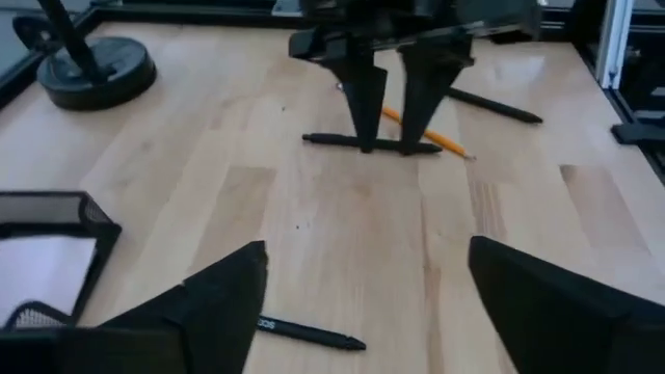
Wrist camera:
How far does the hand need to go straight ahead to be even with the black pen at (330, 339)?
8.5 cm
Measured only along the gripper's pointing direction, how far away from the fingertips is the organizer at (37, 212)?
15.2 cm
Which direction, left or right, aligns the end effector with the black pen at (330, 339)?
Left
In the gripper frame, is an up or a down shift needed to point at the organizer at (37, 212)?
Down
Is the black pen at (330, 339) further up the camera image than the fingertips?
No
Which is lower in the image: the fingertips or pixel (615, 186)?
The fingertips
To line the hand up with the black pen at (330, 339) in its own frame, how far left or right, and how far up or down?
1.3 cm to the left, then 11.9 cm down
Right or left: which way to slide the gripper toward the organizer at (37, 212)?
Left
